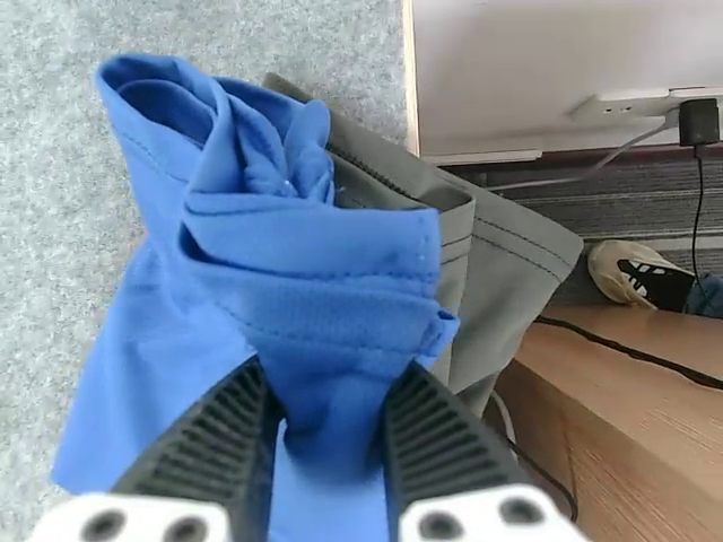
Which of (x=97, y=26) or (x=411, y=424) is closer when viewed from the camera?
(x=411, y=424)

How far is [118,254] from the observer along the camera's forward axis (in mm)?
239

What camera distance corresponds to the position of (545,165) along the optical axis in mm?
971

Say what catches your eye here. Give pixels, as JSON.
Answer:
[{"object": "blue shirt", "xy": [284, 282]}, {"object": "grey-green shirt", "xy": [497, 248]}]

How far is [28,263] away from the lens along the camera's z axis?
24.2 cm

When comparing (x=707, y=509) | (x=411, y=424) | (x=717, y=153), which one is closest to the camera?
(x=411, y=424)

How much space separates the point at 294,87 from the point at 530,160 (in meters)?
0.83

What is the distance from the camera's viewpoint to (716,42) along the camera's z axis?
21.86 inches

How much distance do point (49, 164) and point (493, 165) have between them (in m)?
0.86

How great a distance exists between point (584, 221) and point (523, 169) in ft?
0.49

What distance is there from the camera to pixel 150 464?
0.08 meters

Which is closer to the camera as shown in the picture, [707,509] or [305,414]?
[305,414]

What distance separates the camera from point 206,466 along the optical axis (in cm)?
8.6

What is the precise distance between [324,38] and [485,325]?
0.515 feet

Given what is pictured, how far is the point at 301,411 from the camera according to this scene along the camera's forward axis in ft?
0.37

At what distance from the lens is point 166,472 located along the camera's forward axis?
0.08 m

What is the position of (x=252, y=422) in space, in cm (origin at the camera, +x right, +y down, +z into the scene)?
(-2.0, 3.1, 9.9)

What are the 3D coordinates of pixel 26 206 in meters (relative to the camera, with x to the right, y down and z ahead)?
(-0.154, -0.027, 0.241)
